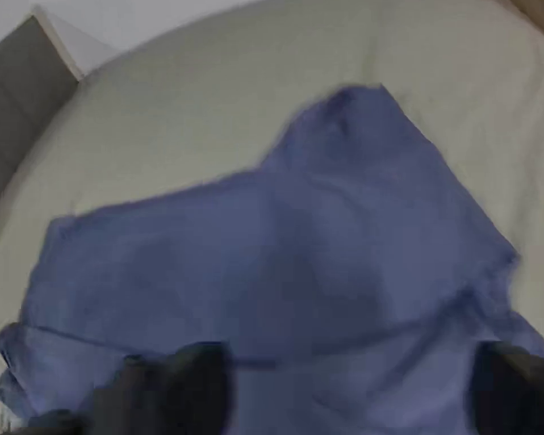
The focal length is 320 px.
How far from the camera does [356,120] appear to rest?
14.25 inches

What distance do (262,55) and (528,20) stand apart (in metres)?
0.564

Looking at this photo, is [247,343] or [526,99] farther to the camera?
[526,99]

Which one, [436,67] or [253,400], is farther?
[436,67]

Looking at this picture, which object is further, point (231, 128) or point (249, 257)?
point (231, 128)

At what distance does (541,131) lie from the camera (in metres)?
0.283

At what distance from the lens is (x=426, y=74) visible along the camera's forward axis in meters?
0.406

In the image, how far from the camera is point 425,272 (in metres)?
0.243

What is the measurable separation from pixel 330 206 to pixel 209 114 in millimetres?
313

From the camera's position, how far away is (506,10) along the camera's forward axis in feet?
1.531

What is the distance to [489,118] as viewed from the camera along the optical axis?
0.322 m

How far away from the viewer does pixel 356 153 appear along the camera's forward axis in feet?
1.118

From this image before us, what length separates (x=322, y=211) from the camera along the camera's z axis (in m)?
0.317

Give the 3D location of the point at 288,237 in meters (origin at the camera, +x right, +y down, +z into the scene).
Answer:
(0.016, 0.019, 0.318)

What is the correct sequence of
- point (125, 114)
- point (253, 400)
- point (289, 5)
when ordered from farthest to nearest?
point (289, 5) > point (125, 114) > point (253, 400)

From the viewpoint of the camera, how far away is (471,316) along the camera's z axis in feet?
0.687

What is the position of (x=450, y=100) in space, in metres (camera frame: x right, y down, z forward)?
(0.229, -0.158, 0.361)

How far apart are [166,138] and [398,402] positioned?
1.663 feet

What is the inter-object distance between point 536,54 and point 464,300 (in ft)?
1.528

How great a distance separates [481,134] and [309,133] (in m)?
0.210

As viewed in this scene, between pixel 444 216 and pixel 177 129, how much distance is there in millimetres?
447

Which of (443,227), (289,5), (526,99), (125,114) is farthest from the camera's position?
(289,5)

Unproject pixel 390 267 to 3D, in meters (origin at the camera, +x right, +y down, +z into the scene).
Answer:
(0.100, 0.043, 0.258)
